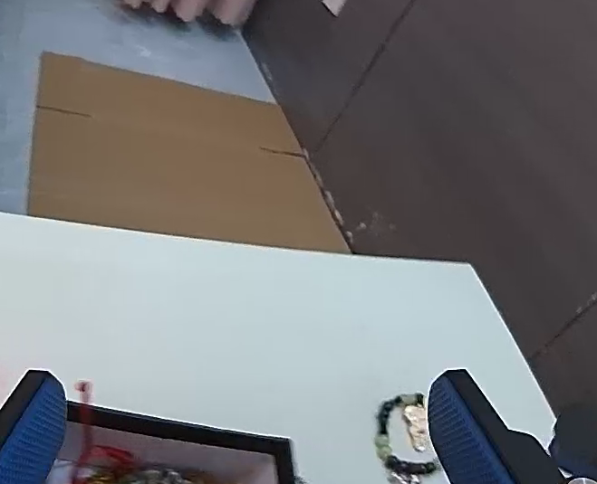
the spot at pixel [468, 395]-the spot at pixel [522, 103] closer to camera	the spot at pixel [468, 395]
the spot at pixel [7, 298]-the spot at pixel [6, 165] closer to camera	the spot at pixel [7, 298]
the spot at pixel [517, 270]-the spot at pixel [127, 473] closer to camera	the spot at pixel [127, 473]
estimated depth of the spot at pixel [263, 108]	151 cm
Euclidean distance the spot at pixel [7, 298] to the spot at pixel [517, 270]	78 cm
